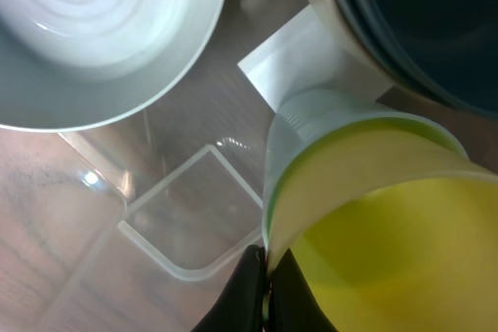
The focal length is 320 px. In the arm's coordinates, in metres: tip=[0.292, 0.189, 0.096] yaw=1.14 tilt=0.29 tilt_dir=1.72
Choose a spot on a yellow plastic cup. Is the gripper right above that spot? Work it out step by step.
Yellow plastic cup: pixel (422, 239)
Where the gripper would land: (222, 165)
Offset right in the picture ≈ 0.075 m
Offset up in the picture ≈ -0.012 m
Picture right, in the arm's axes = (cos(yaw), sin(yaw)) = (cos(1.14), sin(1.14)) = (0.418, 0.909)
Picture up, in the arm's axes = (-sin(yaw), cos(yaw)) = (-0.909, 0.418)
Move = offset right * picture right + offset up * picture up = 0.075 * (0.418, 0.909) + (-0.012) * (-0.909, 0.418) = (0.042, 0.063) m
Target = tip + move = (0.292, 0.189) + (0.042, 0.063) = (0.334, 0.252) m
Length of the move = sqrt(0.042^2 + 0.063^2) = 0.076 m
Lined up (within 0.02 m)? 0.076 >= 0.02, so no
